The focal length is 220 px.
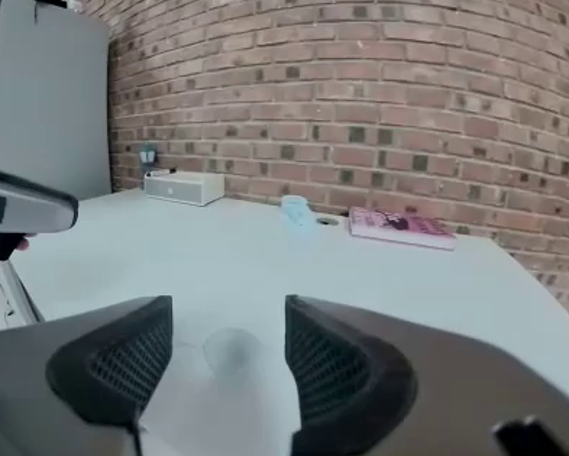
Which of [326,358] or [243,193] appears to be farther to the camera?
[243,193]

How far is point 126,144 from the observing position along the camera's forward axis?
761 millimetres

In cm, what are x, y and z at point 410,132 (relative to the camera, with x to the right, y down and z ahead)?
(34.5, -23.6, 53.7)

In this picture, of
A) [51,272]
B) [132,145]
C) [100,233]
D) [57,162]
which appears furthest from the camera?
[132,145]

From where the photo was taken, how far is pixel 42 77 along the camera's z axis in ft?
1.103

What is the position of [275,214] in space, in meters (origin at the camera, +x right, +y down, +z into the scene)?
(-0.023, -0.035, 0.607)

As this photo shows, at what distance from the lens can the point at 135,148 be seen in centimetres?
75.7

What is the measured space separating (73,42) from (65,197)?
92.5 centimetres

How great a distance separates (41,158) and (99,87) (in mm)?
396

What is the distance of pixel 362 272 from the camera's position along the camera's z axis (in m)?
0.374

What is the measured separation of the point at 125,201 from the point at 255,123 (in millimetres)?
490

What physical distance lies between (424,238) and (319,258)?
0.256 m

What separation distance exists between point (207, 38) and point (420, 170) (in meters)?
0.773

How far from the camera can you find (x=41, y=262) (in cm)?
23.0

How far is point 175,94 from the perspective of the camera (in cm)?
63.1

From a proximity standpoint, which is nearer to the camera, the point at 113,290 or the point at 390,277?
the point at 113,290

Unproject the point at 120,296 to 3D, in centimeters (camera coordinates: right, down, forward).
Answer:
(-20.7, 9.9, 23.4)

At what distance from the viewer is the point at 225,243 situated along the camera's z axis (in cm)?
41.8

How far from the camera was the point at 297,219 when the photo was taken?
55.2cm

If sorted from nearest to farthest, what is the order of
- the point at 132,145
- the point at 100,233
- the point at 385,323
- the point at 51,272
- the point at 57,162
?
1. the point at 385,323
2. the point at 51,272
3. the point at 100,233
4. the point at 57,162
5. the point at 132,145

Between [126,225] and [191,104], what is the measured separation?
0.484 m

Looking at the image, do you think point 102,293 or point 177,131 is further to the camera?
point 177,131

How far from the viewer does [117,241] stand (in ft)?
1.165
